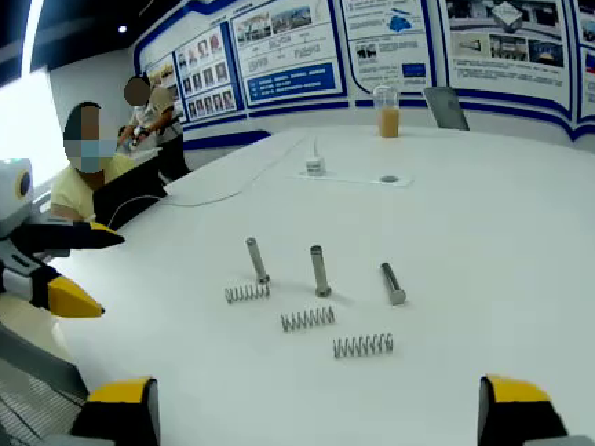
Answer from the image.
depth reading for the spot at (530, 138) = 1.5m
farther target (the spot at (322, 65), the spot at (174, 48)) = the spot at (174, 48)
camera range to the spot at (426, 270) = 0.3m
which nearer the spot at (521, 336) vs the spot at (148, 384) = the spot at (148, 384)
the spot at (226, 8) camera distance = 2.4m
